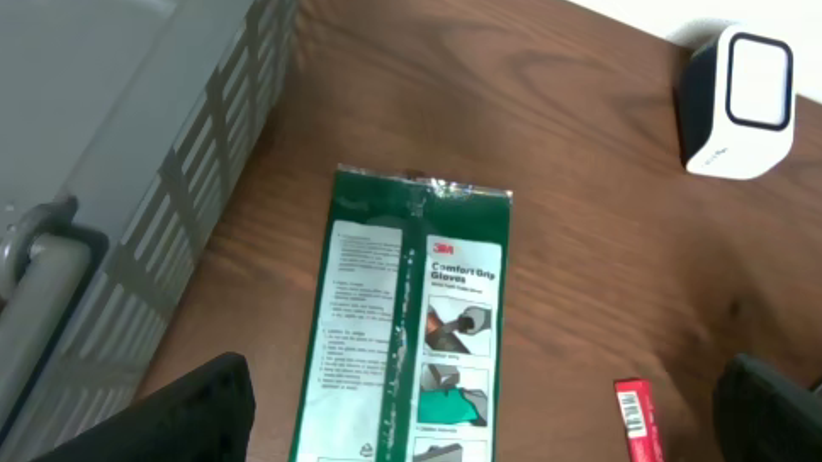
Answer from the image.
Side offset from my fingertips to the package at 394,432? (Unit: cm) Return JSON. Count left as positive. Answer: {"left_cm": 5.9}
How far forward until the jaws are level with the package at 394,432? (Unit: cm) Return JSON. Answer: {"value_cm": 19.4}
